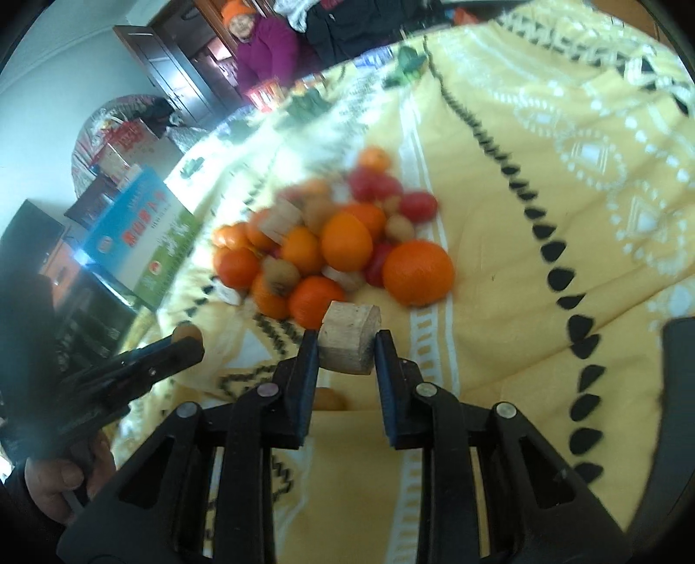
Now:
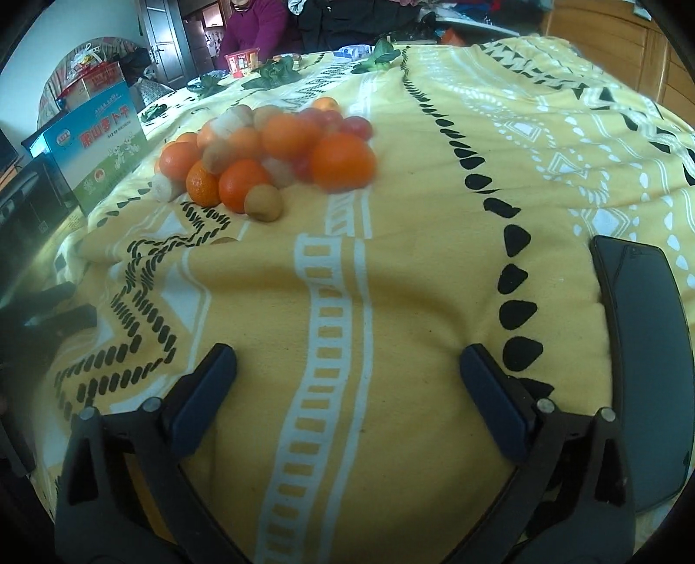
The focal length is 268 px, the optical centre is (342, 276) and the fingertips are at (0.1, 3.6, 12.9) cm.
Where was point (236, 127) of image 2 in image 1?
[289, 228]
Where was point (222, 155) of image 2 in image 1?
[285, 279]
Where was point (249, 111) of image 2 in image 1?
[297, 202]
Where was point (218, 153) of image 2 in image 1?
[281, 280]
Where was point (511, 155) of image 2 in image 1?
[593, 221]
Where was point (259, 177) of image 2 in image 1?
[329, 296]
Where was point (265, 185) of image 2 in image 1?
[340, 316]
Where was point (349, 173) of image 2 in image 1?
[428, 293]
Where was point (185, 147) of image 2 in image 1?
[240, 256]
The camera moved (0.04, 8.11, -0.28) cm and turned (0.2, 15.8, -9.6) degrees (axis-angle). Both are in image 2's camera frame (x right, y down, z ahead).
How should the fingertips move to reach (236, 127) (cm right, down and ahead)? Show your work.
Same point in image 1: (289, 228)
Lens distortion: too large to triangulate
Estimated depth ≈ 19.3 cm
Right of the camera ≈ -9.2 cm
Down from the camera ≈ -13.0 cm
From the fingertips = (right, down, depth) − fingertips = (-9.2, -13.0, 19.3) − (0.1, 3.6, 12.9) = (-9.3, -16.6, 6.4) cm
Between the fingers? no
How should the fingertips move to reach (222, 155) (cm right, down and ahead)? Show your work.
Same point in image 1: (285, 279)
Lens distortion: too large to triangulate
Estimated depth ≈ 16.6 cm
Right of the camera ≈ -8.8 cm
Down from the camera ≈ -8.9 cm
From the fingertips = (right, down, depth) − fingertips = (-8.8, -8.9, 16.6) − (0.1, 3.6, 12.9) = (-8.9, -12.5, 3.7) cm
Between the fingers? no
